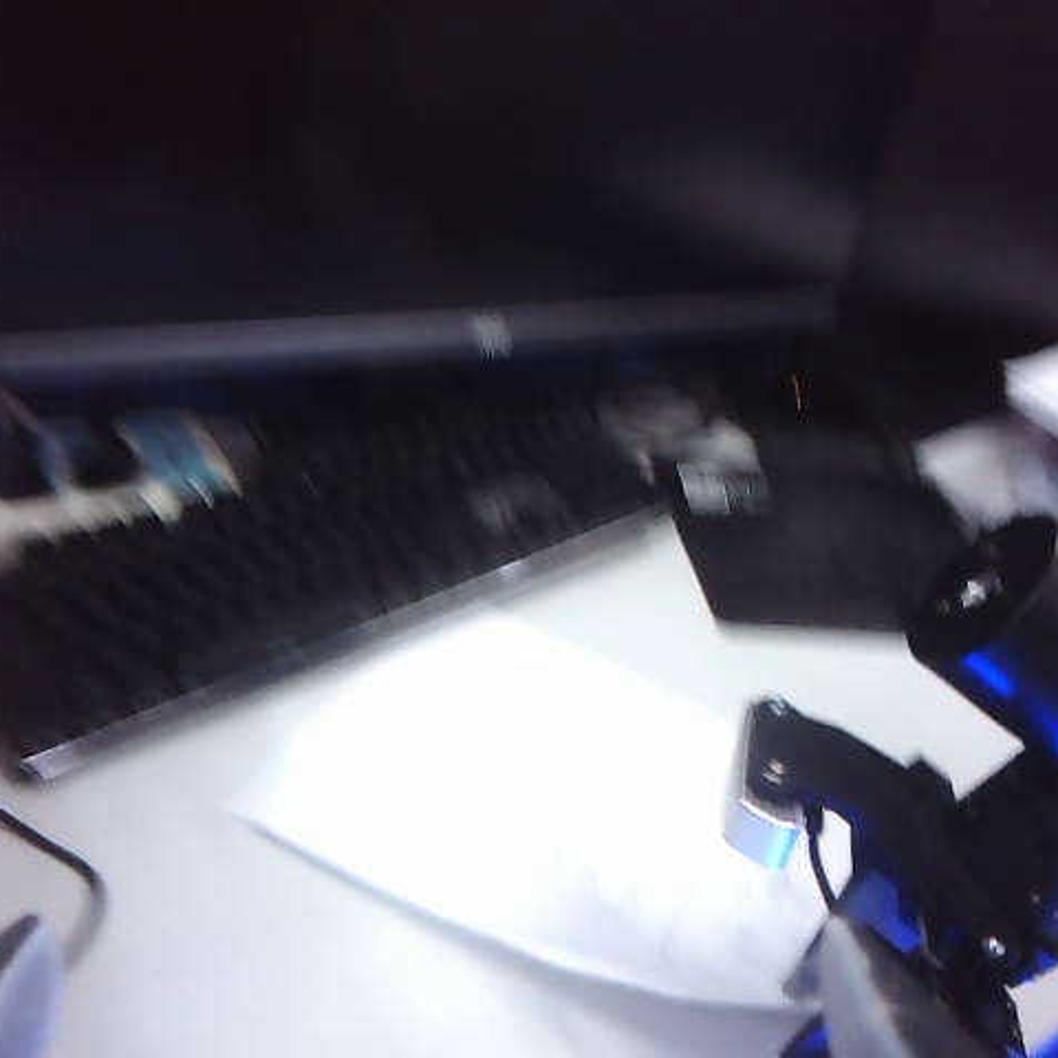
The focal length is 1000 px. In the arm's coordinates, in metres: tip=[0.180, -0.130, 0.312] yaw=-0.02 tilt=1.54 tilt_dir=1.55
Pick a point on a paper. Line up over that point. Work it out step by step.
Paper: at (516, 787)
Spot straight below the gripper: below the image
Offset right in the image ~ 0.037 m
Offset up in the image ~ 0.305 m
Image right, in the arm's axes = (cos(yaw), sin(yaw)) = (cos(-0.02), sin(-0.02)) = (1.000, -0.020)
Image up, in the arm's axes = (-sin(yaw), cos(yaw)) = (0.020, 1.000)
Move = offset right * image right + offset up * image up = 0.037 * (1.000, -0.020) + 0.305 * (0.020, 1.000) = (0.043, 0.304) m
Goal = tip + move = (0.180, -0.130) + (0.043, 0.304) = (0.223, 0.174) m
Length of the move = sqrt(0.043**2 + 0.304**2) = 0.307 m
Lined up already (within 0.02 m)? 0.307 >= 0.02, so no
